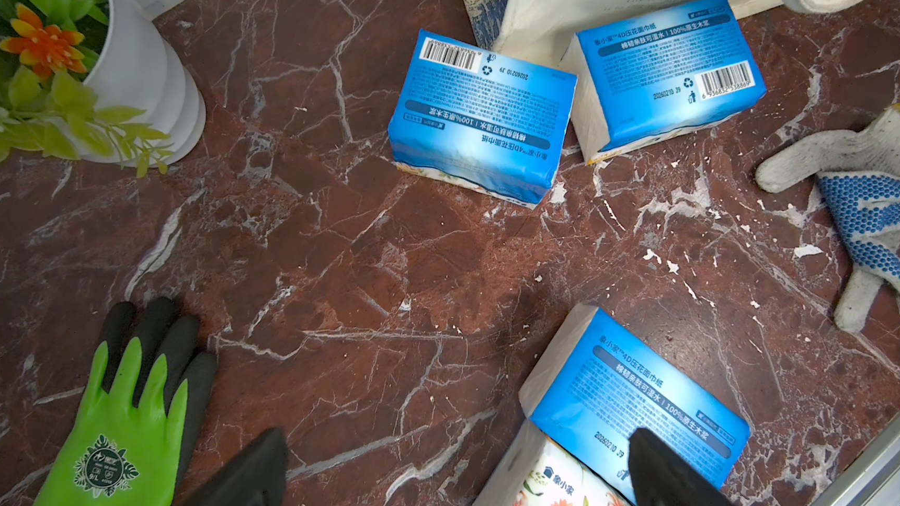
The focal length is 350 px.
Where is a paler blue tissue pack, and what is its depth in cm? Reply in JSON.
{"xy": [479, 123], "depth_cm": 26.5}
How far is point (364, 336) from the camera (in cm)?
31.2
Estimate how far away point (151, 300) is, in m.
0.309
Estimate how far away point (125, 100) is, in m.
0.237
